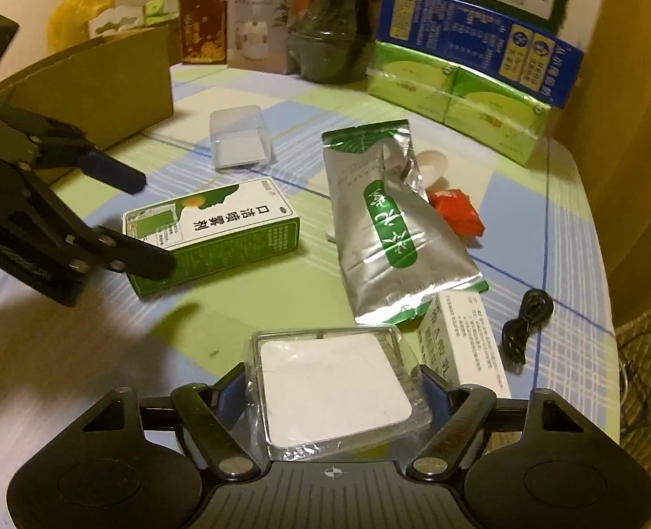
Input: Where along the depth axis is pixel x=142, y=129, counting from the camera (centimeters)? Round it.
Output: 35 centimeters
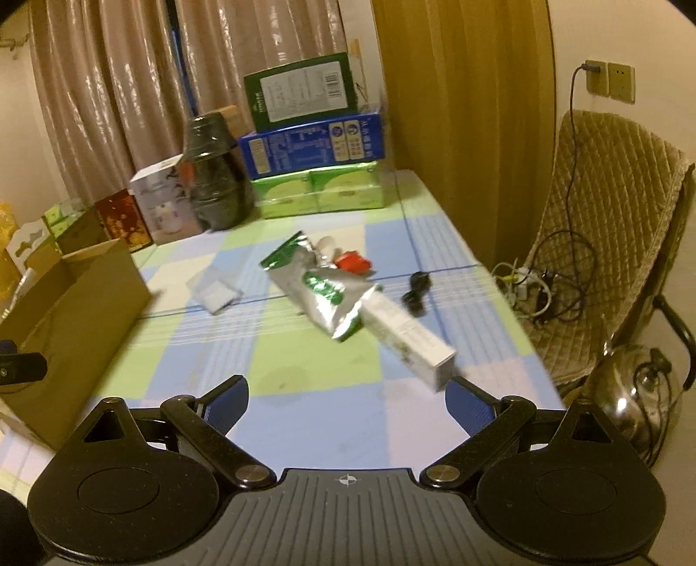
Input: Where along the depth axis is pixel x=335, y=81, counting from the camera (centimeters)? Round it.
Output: 48 centimeters
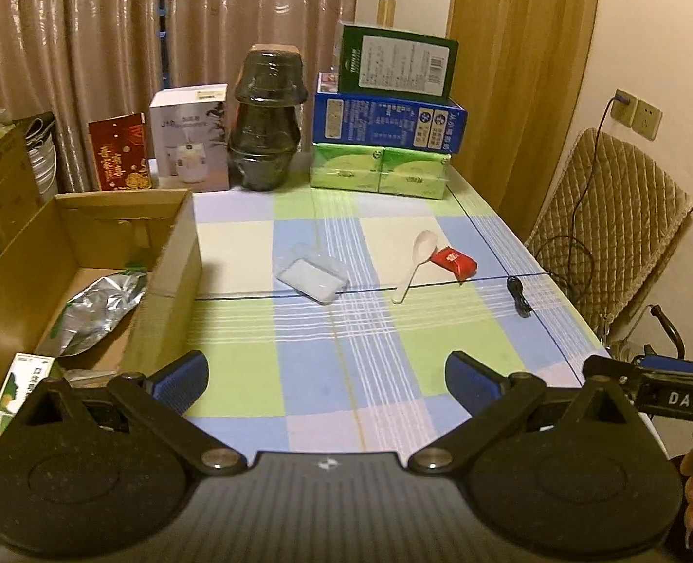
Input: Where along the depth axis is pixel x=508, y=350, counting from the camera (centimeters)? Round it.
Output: 43 centimeters
